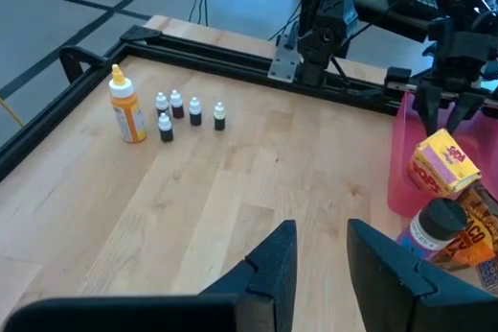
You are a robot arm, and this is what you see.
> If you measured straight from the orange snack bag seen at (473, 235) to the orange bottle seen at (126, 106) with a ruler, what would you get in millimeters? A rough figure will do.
471 millimeters.
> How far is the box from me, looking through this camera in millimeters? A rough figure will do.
379 millimeters.
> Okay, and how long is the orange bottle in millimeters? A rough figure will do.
115 millimeters.
